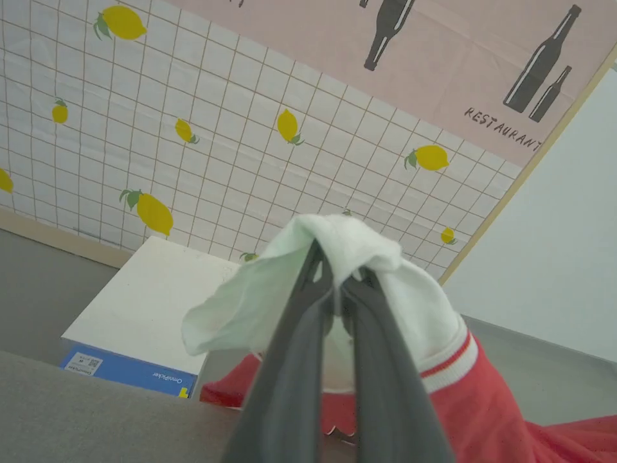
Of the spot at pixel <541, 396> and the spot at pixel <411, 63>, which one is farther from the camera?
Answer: spot at pixel <541, 396>
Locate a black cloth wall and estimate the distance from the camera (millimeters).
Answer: not in the image
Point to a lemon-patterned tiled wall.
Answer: <172, 129>
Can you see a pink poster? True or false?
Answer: true
